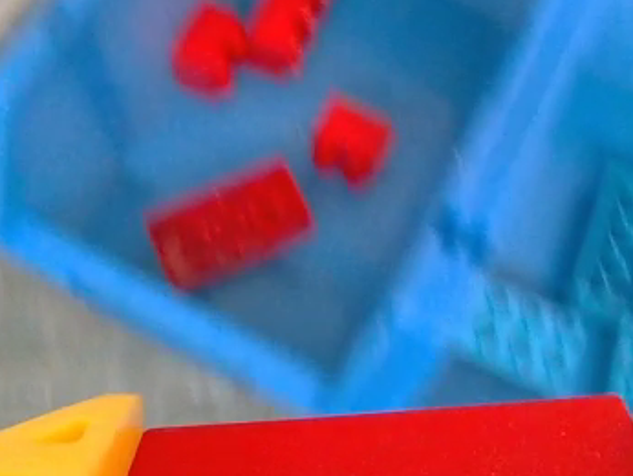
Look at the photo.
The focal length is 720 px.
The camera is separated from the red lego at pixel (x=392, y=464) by 7.7 cm.
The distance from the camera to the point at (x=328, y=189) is 33.7 cm.
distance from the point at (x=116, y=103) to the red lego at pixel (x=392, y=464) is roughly 24.7 cm
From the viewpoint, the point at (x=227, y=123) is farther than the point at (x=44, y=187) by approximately 6.5 cm.
